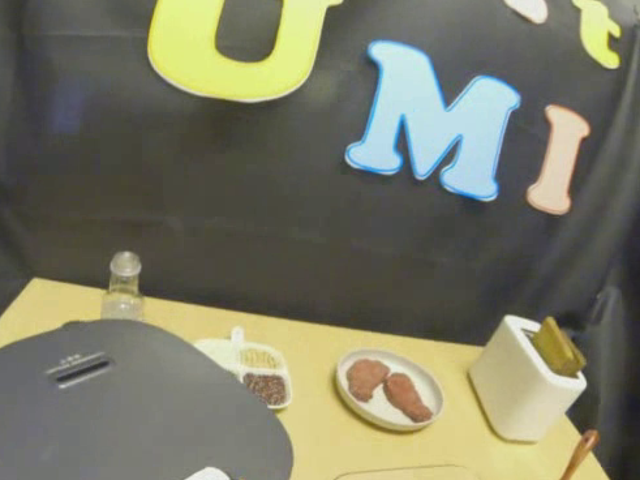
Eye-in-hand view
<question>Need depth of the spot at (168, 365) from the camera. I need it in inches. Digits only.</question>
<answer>13.4</answer>
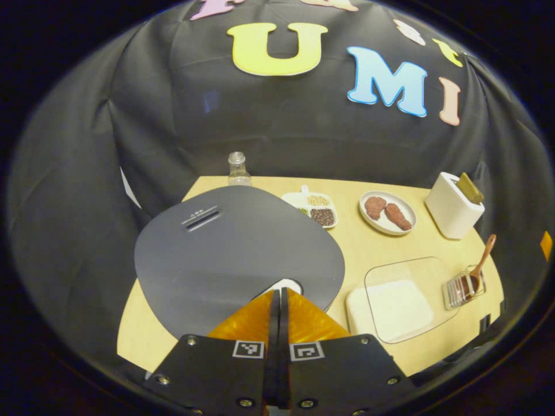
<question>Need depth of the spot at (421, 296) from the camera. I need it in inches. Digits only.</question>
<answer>12.6</answer>
